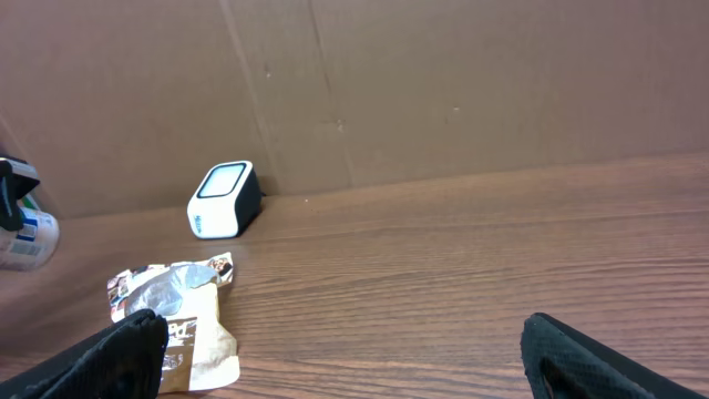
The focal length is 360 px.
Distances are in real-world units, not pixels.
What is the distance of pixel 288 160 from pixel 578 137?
0.480 m

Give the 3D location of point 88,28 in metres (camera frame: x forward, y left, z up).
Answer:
(0.640, 0.474, 0.305)

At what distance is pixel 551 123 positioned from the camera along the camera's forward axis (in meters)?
0.543

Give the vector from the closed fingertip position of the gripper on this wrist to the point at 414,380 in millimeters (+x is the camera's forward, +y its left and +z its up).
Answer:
(190, -51, -111)

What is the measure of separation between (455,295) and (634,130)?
15.83 inches

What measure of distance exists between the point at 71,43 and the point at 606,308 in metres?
0.907

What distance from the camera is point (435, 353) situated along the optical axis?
303mm

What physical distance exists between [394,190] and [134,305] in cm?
40.5

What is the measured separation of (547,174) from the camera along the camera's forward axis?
54.7 centimetres

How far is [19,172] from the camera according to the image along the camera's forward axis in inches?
15.35

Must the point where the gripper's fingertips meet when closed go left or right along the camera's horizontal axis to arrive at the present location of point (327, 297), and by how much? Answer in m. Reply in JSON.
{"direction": "left", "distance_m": 0.026}

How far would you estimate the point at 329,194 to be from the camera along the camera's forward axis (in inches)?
25.64

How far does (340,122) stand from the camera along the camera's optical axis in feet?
2.014

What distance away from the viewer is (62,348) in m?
0.412

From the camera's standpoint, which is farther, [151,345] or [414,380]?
[414,380]

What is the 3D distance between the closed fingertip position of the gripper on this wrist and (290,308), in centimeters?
31.7

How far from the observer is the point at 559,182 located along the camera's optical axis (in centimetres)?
51.8

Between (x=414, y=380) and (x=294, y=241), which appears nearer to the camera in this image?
(x=414, y=380)

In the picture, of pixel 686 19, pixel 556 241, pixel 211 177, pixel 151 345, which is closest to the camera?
pixel 151 345

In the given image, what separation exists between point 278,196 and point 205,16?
32.9cm

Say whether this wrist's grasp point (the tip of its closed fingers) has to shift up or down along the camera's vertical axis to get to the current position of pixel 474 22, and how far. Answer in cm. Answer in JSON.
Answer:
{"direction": "up", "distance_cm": 28.2}

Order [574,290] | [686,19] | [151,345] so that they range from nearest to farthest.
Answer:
[151,345] < [574,290] < [686,19]

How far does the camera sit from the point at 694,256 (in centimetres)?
33.9

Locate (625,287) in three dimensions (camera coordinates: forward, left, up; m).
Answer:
(0.322, -0.248, -0.081)

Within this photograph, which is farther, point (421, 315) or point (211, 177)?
point (211, 177)

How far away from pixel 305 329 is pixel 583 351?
0.317 meters

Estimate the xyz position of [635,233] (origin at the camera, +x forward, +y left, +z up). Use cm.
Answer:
(38.5, -30.7, -3.8)
